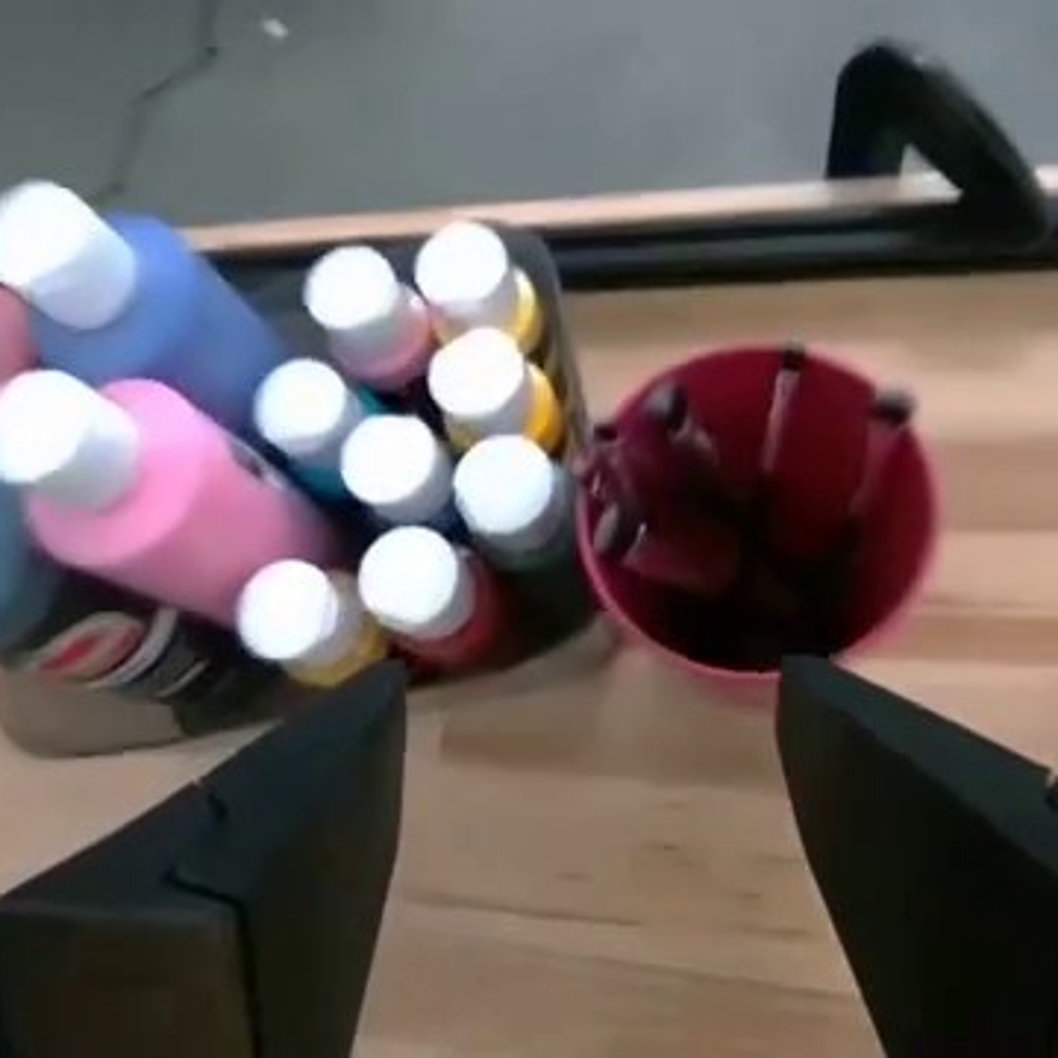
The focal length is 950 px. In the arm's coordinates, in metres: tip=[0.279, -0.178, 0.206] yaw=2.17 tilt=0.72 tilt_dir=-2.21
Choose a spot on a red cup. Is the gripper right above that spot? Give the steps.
Red cup: pixel (774, 533)
Going straight down, the gripper lands at: (739, 781)
Offset right in the picture ≈ 0.019 m
Offset up in the picture ≈ 0.061 m
Picture right, in the arm's axes = (cos(yaw), sin(yaw)) = (cos(2.17), sin(2.17)) = (-0.564, 0.826)
Picture up, in the arm's axes = (-sin(yaw), cos(yaw)) = (-0.826, -0.564)
Move = offset right · picture right + offset up · picture up = 0.019 · (-0.564, 0.826) + 0.061 · (-0.826, -0.564) = (-0.061, -0.019) m
New position = tip + move = (0.279, -0.178) + (-0.061, -0.019) = (0.218, -0.197) m
Length of the move = √((-0.061)² + (-0.019)²) = 0.064 m
Lined up (within 0.02 m)? 0.064 ≥ 0.02, so no
